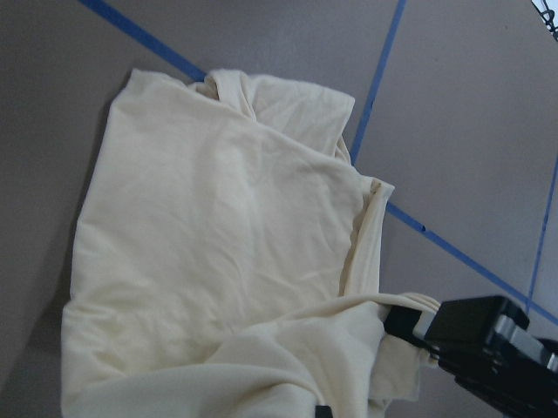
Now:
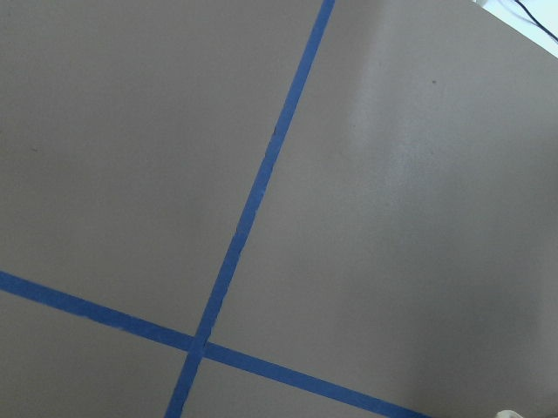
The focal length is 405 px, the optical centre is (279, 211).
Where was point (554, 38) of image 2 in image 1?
out of view
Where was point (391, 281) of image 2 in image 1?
out of view
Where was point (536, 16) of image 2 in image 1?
out of view
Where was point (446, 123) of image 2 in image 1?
out of view
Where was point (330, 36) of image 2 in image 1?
out of view
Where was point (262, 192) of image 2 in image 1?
out of view
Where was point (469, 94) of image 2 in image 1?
out of view
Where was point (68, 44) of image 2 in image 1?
out of view
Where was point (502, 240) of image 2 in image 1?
out of view
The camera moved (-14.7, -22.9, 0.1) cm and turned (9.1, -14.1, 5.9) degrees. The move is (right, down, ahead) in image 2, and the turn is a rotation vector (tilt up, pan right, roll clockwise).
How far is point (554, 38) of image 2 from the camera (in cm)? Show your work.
Same point in image 1: out of view, so can't triangulate
Depth: about 62.2 cm
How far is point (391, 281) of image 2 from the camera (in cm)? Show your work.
Same point in image 1: out of view, so can't triangulate
Depth: about 32.2 cm
